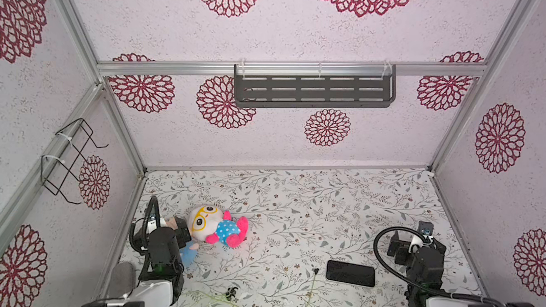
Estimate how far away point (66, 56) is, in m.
0.837
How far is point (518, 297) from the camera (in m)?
0.863
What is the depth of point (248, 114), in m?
1.101
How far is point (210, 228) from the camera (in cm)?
98.6
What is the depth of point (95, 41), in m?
0.898
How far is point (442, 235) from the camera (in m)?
1.041
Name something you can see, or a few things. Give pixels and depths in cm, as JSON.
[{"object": "black smartphone", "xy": [335, 269], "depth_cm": 97.9}]
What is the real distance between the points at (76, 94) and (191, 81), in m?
0.327
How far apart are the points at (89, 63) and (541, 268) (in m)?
1.356
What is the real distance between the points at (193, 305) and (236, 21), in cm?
80.6
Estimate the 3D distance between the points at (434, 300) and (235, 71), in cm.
78.9
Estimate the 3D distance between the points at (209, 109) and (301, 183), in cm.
43.3
